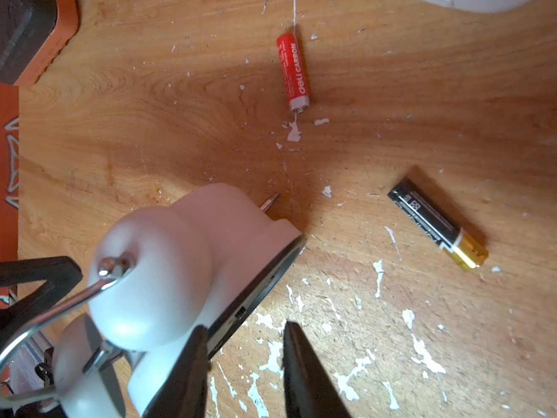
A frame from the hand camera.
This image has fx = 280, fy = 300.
Please report the left/right offset of the red battery seen at [293, 72] from the gripper.
A: left 0.028 metres
B: right 0.028 metres
Answer: B
From the fingertips, how far forward (along the gripper axis) is the black-and-gold battery seen at [438, 223]?
A: 0.029 metres
B: 0.054 metres
C: 0.099 metres
D: 0.016 metres
Answer: B
Lining up with the black-and-gold battery seen at [438, 223] — what's the left/right and up/down move for the gripper?
A: right 0.093 metres and up 0.007 metres
B: left 0.093 metres and up 0.007 metres
Answer: A
Project the fingertip-to-red battery seen at [293, 72] vector onto the approach axis: how long is it?
A: 0.130 metres
B: 0.220 metres
Answer: A
Please tell me if, in the camera image, the end effector must shift up or down to be aimed at the red battery seen at [293, 72].
A: up
B: down
Answer: A
